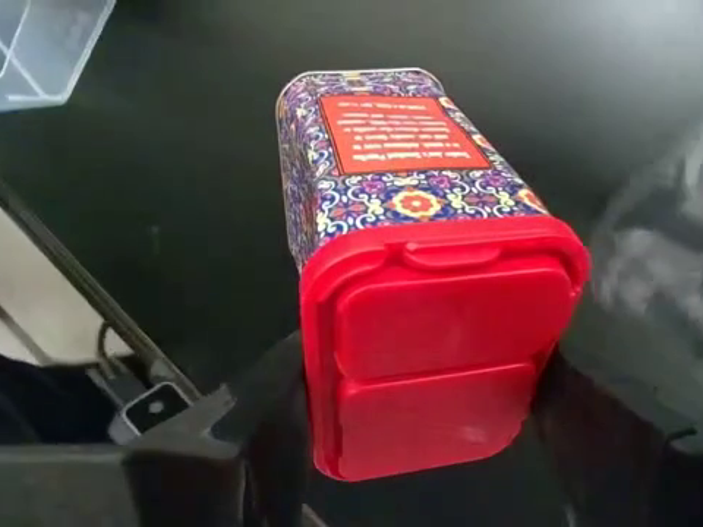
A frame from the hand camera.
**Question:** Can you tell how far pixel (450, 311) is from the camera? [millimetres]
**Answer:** 73

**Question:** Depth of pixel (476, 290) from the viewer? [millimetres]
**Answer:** 72

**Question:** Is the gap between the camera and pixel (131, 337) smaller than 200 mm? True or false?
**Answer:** False

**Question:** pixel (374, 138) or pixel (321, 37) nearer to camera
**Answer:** pixel (374, 138)

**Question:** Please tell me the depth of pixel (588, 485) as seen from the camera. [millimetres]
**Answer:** 74

